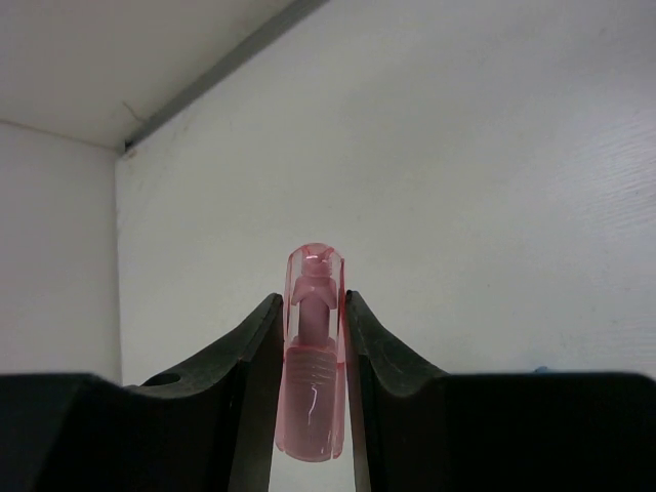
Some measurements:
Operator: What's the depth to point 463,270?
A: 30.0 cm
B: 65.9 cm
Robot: A
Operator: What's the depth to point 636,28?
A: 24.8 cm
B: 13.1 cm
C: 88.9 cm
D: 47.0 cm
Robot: A
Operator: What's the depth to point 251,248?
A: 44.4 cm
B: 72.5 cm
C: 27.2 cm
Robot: A
